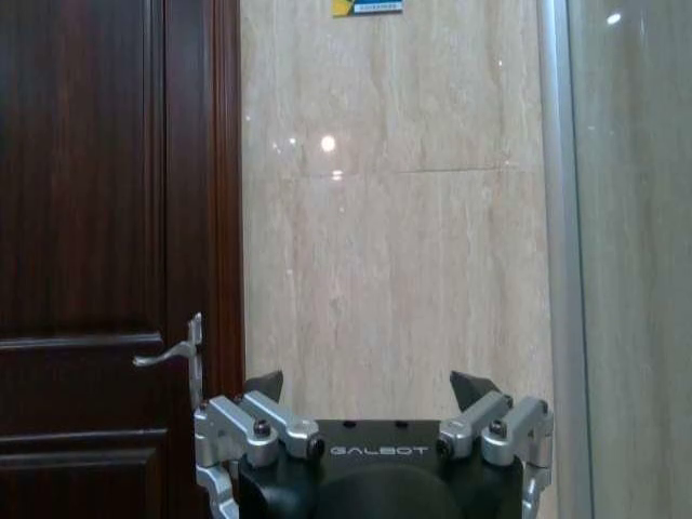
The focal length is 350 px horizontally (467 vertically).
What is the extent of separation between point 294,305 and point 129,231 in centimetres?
36.7

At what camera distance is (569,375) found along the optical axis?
0.527 m

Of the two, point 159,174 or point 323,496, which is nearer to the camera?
point 323,496

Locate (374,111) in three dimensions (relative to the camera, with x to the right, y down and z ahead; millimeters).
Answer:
(39, -187, 573)

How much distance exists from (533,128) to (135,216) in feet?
2.396

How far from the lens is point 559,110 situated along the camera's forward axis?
0.543 meters

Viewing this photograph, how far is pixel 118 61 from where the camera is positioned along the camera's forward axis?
67.9 centimetres

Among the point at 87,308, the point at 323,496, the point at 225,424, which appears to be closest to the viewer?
the point at 323,496

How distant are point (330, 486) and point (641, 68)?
67.9cm

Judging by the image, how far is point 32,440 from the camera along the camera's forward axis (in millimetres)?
657

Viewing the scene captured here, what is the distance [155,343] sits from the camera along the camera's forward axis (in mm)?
659

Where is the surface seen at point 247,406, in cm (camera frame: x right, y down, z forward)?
(-4.3, 4.4, 14.3)

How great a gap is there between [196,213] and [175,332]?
175mm

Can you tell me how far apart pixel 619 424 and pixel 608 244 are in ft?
0.679

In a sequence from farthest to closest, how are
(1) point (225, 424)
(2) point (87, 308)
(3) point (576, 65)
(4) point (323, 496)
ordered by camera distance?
(2) point (87, 308), (3) point (576, 65), (1) point (225, 424), (4) point (323, 496)

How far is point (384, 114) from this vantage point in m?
0.572

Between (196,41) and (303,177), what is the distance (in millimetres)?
333

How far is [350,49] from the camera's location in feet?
1.894

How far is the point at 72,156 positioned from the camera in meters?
0.674

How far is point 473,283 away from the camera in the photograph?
56.0cm

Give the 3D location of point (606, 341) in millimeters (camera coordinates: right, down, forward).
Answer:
(385, 88, 520)

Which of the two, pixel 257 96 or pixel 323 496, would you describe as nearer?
pixel 323 496
